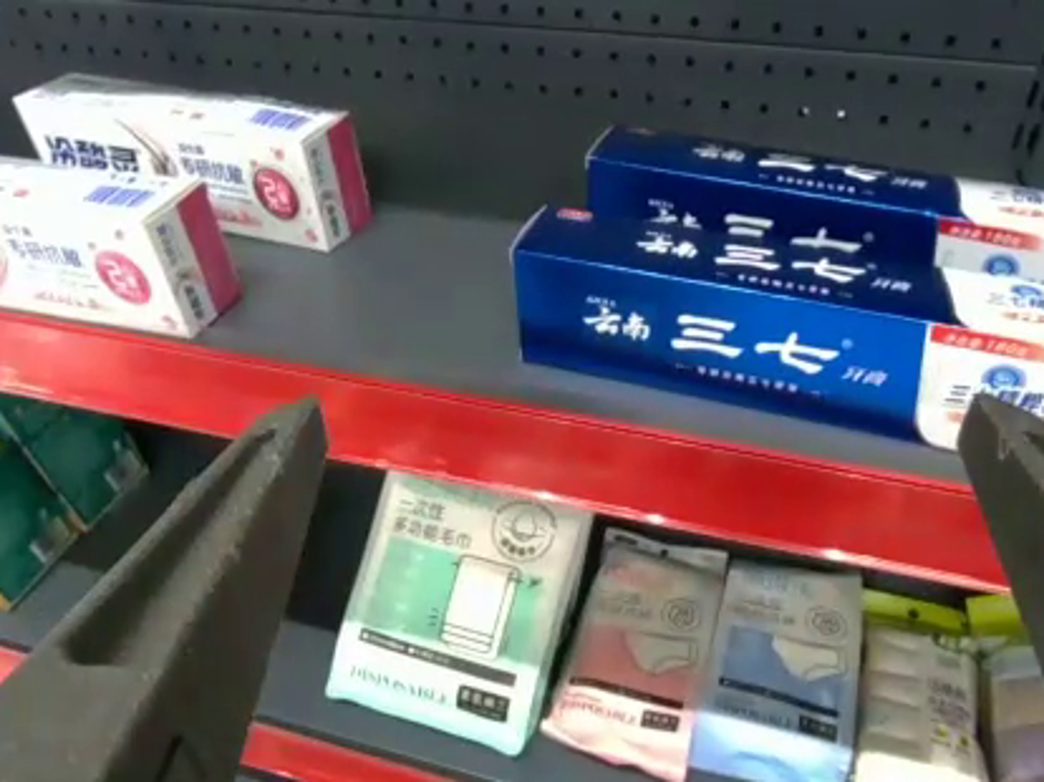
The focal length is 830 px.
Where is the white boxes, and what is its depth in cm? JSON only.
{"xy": [23, 233], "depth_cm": 36.6}
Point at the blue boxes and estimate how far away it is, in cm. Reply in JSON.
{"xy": [830, 329], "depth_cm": 30.2}
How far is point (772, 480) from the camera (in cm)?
32.6
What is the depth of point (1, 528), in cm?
75.4
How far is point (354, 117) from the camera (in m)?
0.58
